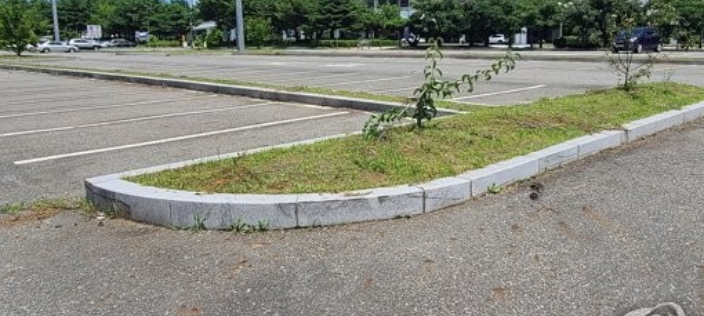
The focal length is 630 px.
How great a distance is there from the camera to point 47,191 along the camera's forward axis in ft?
19.4

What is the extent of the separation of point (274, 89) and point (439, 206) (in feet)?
30.2

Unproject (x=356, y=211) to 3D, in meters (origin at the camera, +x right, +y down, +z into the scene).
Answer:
(0.05, 0.38, 4.52)

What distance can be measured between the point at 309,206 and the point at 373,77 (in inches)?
608

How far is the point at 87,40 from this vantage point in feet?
254

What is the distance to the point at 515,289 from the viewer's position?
339 centimetres

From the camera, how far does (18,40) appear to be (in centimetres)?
4290

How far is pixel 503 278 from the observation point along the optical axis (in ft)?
11.6

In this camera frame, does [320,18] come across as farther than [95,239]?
Yes

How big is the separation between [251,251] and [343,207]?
736mm

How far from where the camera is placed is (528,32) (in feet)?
163

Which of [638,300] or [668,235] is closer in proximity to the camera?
[638,300]

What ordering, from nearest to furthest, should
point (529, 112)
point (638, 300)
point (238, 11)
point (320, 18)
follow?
1. point (638, 300)
2. point (529, 112)
3. point (238, 11)
4. point (320, 18)

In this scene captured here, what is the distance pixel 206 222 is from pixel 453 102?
653 cm

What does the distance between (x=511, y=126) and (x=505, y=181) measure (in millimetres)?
1747

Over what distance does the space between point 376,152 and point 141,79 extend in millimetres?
13928

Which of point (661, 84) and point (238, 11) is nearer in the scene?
point (661, 84)

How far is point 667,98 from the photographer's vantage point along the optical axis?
8.92 meters

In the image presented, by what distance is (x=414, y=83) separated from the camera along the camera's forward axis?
17.3 m

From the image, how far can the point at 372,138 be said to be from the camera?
6.19 meters

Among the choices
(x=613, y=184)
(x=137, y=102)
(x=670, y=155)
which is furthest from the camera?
(x=137, y=102)

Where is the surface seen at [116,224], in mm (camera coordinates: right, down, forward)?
(-1680, 466, 4772)

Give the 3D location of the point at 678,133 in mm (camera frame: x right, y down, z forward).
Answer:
(4040, -305, 7370)
